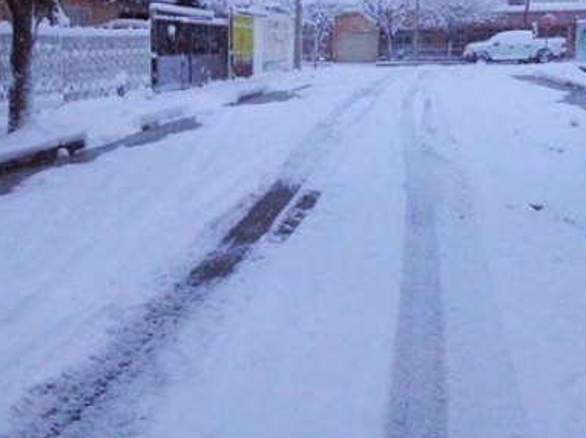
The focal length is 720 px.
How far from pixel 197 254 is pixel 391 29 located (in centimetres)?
5973

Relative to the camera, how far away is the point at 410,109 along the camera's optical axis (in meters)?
17.0

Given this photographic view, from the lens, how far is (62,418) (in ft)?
11.1

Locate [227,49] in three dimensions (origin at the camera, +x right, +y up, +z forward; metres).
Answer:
(-2.53, 6.56, 27.33)

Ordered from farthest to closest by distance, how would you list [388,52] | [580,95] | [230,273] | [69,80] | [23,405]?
1. [388,52]
2. [580,95]
3. [69,80]
4. [230,273]
5. [23,405]

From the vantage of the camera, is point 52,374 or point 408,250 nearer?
point 52,374

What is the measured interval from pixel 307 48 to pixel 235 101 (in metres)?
45.2

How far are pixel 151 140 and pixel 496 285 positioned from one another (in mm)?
8347

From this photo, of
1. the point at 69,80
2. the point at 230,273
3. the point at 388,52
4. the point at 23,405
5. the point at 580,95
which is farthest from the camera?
the point at 388,52

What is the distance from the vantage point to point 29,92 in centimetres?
1228

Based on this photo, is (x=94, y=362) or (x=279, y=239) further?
(x=279, y=239)

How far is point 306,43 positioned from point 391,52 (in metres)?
8.19

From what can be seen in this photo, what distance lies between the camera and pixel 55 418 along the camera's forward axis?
3.39 m

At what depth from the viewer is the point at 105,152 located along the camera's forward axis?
36.4ft

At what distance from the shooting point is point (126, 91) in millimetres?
19439

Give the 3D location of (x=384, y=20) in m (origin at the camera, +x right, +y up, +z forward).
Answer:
(7.93, 17.40, 62.55)

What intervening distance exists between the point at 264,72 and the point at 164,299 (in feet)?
99.0

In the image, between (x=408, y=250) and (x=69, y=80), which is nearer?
(x=408, y=250)

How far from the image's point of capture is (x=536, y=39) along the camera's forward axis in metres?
50.7

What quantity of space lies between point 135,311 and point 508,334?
2315mm

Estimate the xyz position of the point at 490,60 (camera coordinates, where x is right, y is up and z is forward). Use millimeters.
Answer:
(14042, 11417, 51891)

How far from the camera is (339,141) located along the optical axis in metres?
12.0

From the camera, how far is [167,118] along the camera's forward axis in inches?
613
